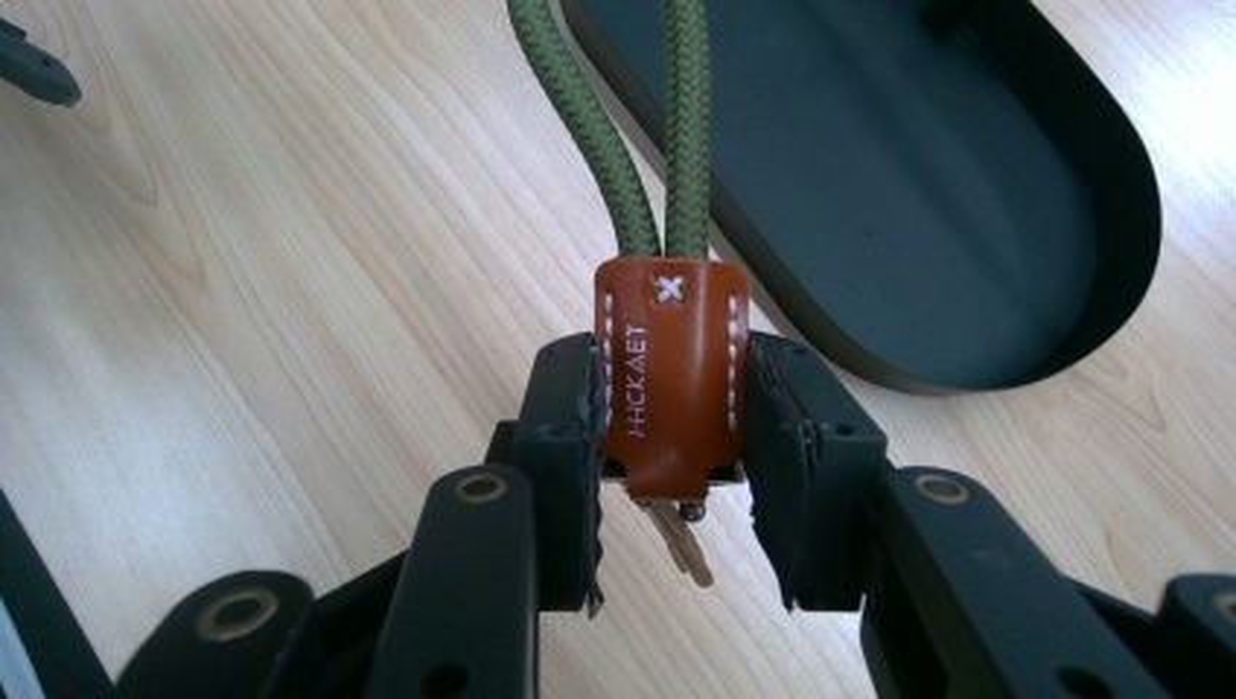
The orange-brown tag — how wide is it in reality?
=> Approximately 2.1 cm.
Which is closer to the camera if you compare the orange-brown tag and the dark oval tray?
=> The orange-brown tag.
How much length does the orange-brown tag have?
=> Approximately 3.6 cm.
